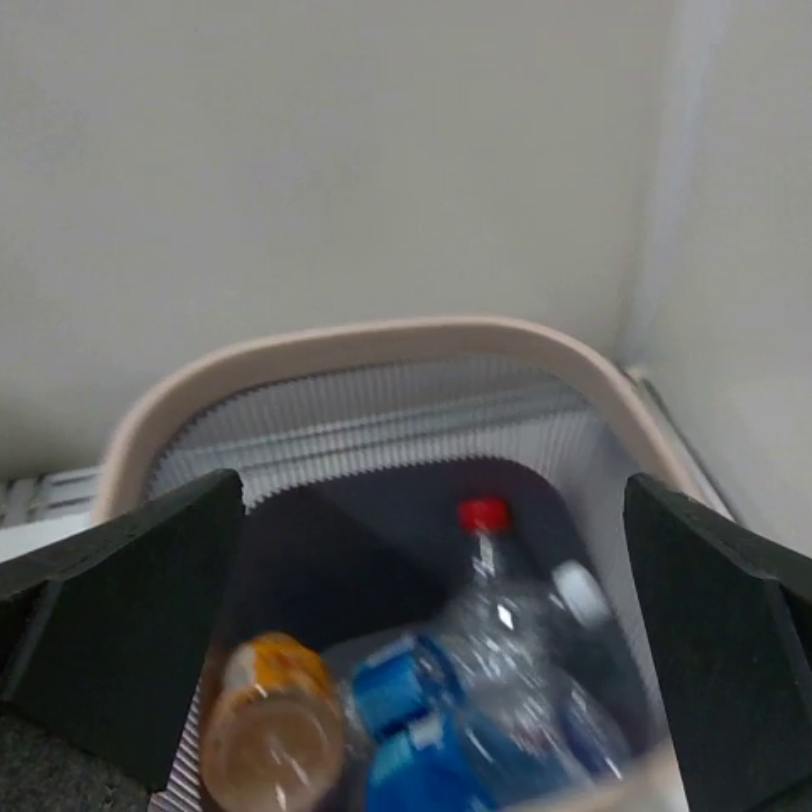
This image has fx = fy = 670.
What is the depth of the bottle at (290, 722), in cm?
28.3
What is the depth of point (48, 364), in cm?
62.8
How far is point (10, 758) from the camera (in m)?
0.074
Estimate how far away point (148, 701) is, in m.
0.105
